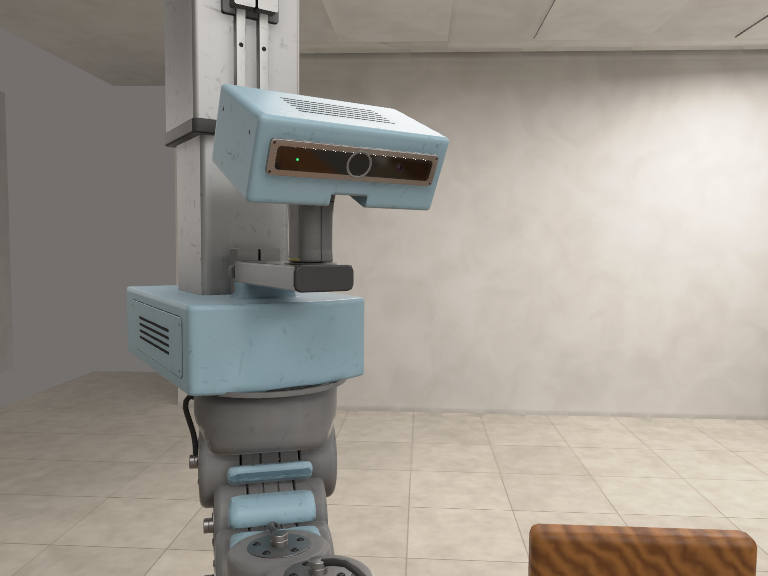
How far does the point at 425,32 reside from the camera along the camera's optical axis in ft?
16.311

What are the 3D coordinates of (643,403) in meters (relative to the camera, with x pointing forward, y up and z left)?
(5.633, -1.036, -2.327)

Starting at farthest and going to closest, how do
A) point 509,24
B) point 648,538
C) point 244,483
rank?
point 509,24 > point 648,538 > point 244,483

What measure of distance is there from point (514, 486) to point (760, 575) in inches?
55.58

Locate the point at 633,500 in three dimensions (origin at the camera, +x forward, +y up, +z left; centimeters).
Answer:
(379.1, -128.2, -150.6)

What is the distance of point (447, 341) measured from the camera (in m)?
5.698

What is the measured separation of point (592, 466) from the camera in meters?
4.370

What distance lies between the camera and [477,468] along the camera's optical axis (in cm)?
431.1

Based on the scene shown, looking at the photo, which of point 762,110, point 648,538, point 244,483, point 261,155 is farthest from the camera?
point 762,110

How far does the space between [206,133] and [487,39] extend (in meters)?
4.967

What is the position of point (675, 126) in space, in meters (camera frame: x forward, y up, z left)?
(5.454, 1.402, -2.531)

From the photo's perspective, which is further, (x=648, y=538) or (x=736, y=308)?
(x=736, y=308)

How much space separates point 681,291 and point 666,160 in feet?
3.794

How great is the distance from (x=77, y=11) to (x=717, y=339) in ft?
19.181

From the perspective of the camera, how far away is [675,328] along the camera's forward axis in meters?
5.571

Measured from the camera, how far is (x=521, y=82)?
216.68 inches

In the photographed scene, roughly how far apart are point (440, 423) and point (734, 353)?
268.5 centimetres

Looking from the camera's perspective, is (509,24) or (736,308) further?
(736,308)

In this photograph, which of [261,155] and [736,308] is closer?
[261,155]

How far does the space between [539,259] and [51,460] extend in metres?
4.168

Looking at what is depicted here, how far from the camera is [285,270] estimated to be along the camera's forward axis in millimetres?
578

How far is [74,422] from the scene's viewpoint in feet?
17.477

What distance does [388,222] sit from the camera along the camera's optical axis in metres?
5.655
